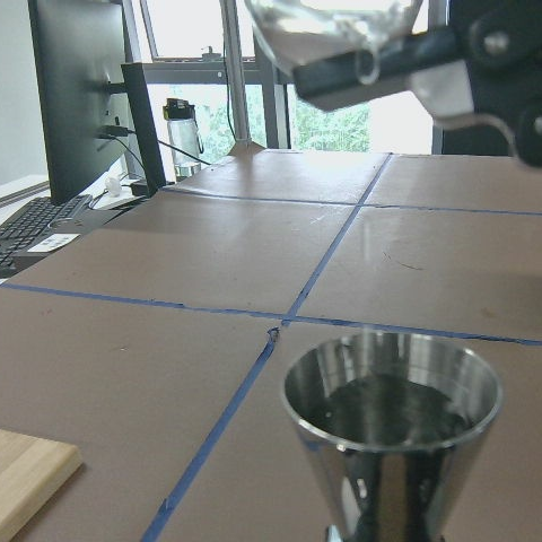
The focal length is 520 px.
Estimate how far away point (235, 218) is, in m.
0.89
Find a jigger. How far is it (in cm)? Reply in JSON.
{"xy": [388, 457], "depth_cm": 16.8}
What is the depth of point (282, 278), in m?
0.69
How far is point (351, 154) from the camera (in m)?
1.30
